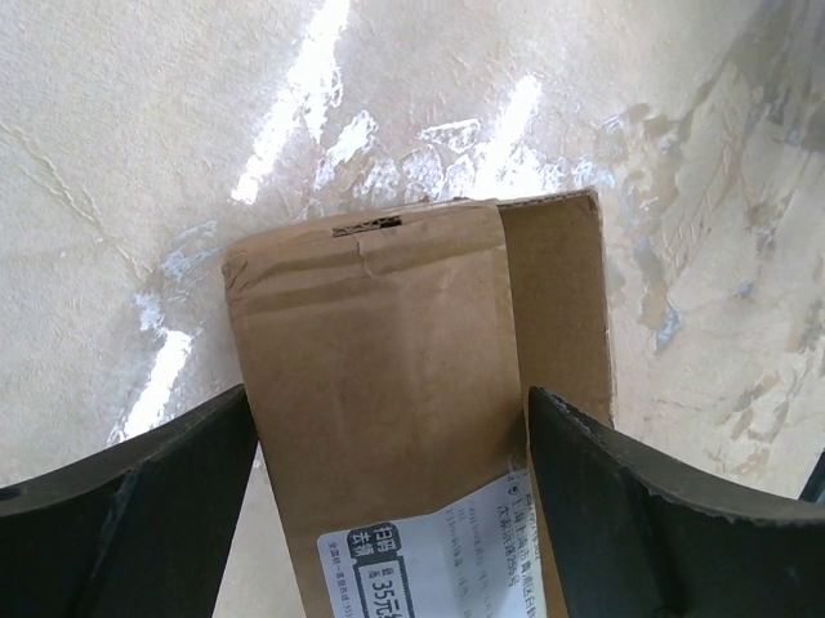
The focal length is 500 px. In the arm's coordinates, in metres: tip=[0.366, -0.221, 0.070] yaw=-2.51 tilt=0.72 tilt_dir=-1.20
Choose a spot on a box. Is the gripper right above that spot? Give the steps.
Box: at (396, 331)
Where the gripper would land: (393, 395)
Offset right in the picture ≈ -0.004 m
Offset up in the picture ≈ 0.024 m
Picture right, in the arm's axes = (cos(yaw), sin(yaw)) = (cos(-2.51), sin(-2.51)) = (-0.807, -0.590)
Picture up, in the arm's axes = (-sin(yaw), cos(yaw)) = (0.590, -0.807)
Move = offset right × picture right + offset up × picture up = -0.004 × (-0.807, -0.590) + 0.024 × (0.590, -0.807) = (0.017, -0.017) m
New position = tip + move = (0.366, -0.221) + (0.017, -0.017) = (0.383, -0.238) m
Distance to move = √(0.017² + (-0.017)²) = 0.024 m
Lined up (within 0.02 m)? 0.024 ≥ 0.02, so no
